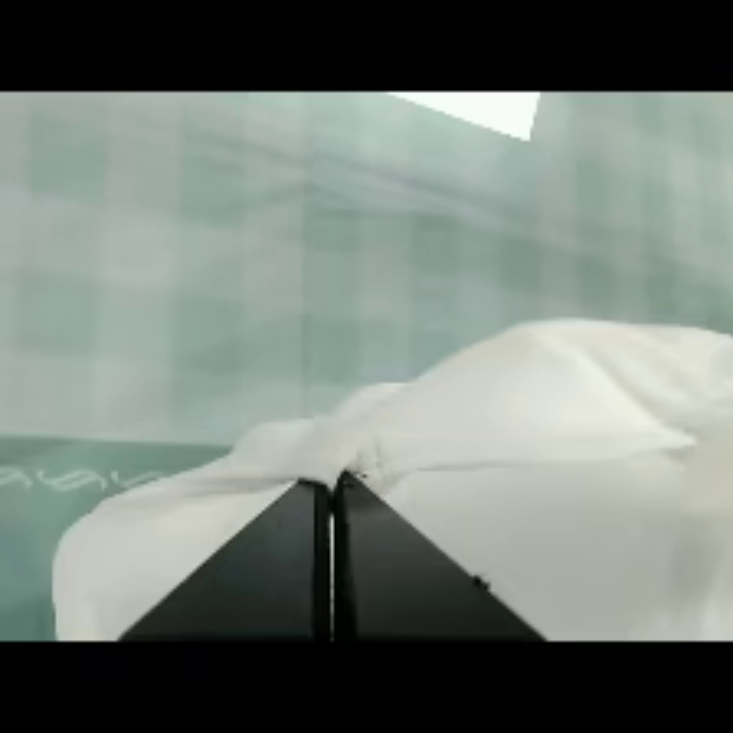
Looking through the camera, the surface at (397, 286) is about 0.49 metres away.
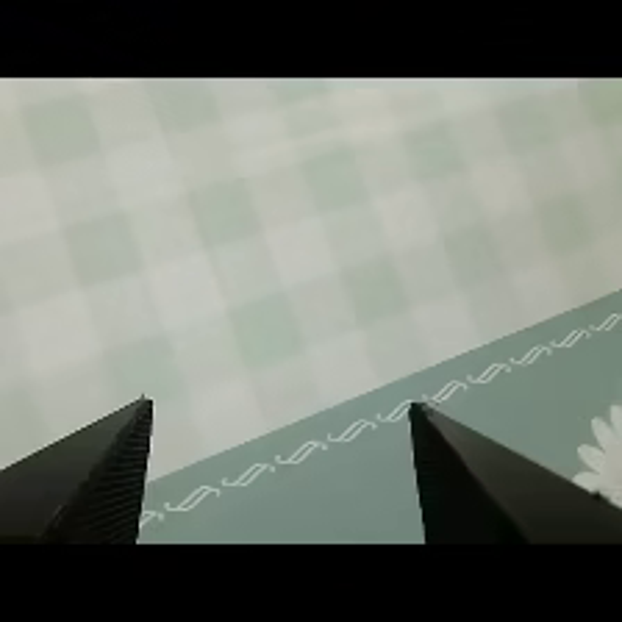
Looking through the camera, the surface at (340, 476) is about 0.41 metres away.
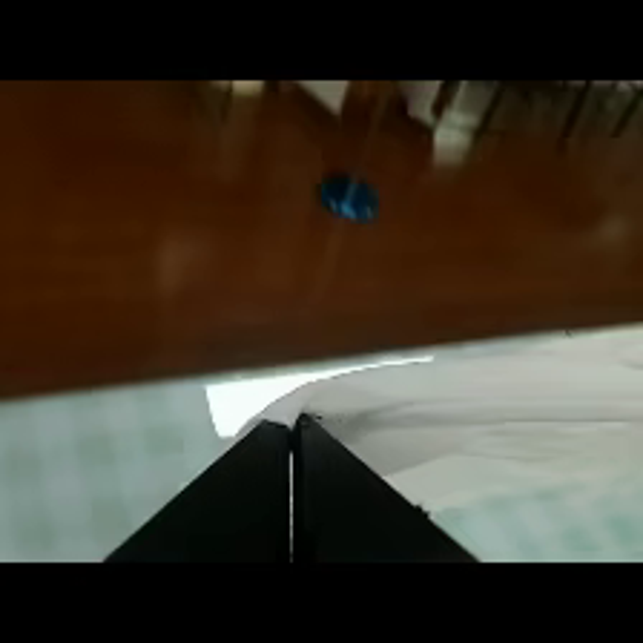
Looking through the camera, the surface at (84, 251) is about 0.81 metres away.
